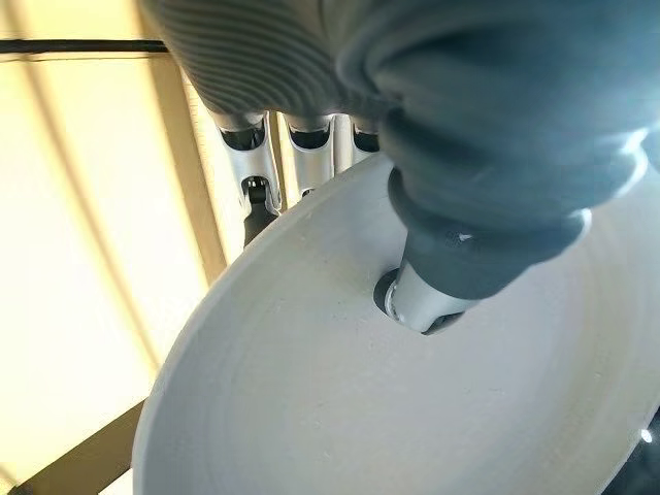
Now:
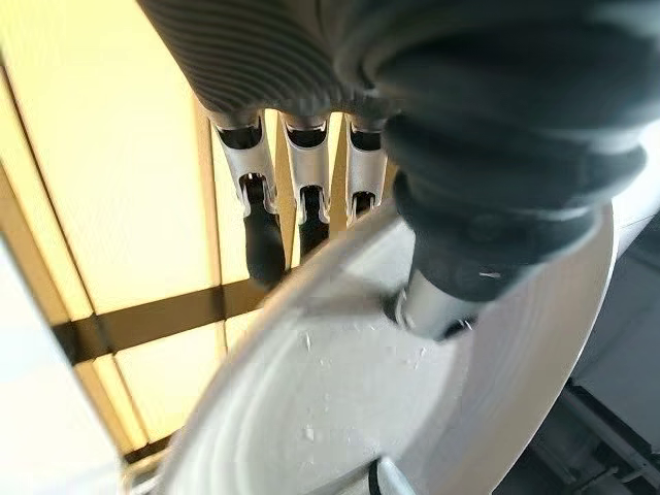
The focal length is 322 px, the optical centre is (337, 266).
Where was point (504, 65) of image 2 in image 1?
on the gripper
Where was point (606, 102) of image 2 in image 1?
on the gripper
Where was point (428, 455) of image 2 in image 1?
out of view
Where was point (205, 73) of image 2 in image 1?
on the gripper
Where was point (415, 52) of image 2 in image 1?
on the gripper
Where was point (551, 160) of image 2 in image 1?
on the gripper
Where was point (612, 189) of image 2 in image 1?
on the gripper
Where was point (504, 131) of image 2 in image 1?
on the gripper
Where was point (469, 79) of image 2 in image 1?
on the gripper
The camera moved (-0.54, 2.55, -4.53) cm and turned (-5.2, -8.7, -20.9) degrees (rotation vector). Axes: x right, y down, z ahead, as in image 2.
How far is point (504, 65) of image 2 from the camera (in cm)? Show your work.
Same point in image 1: it moves with the camera, so can't triangulate
Depth ≈ 4.6 cm
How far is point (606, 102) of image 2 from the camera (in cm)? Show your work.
Same point in image 1: it moves with the camera, so can't triangulate
Depth ≈ 4.6 cm
